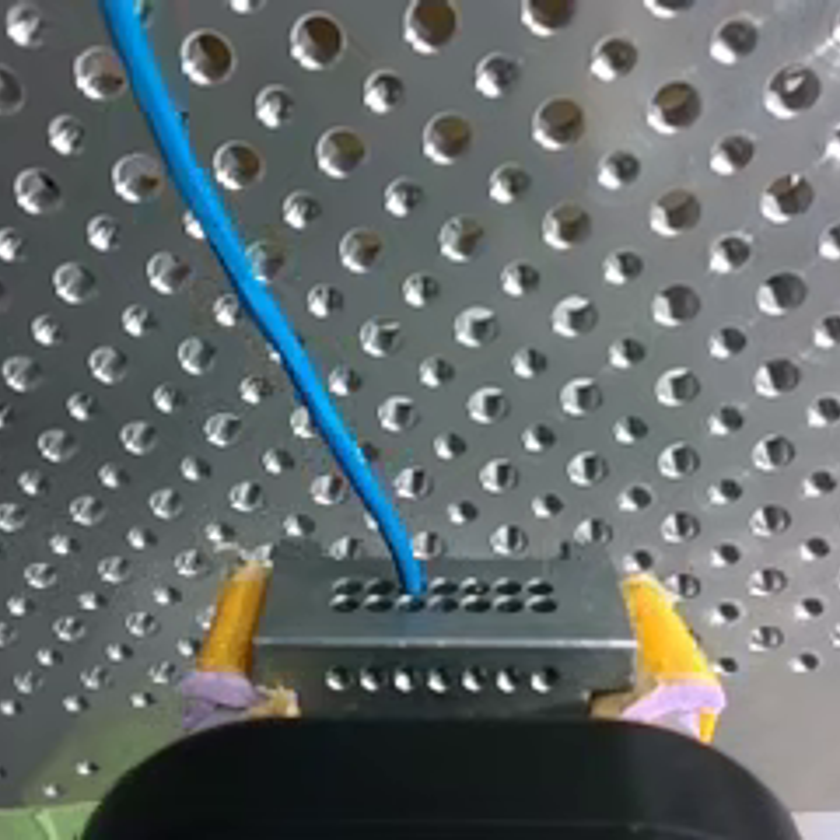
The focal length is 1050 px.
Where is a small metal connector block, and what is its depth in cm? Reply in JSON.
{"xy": [512, 642], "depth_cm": 11.2}
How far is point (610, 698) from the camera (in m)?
0.115
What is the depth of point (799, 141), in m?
0.189
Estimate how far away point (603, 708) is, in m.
0.115
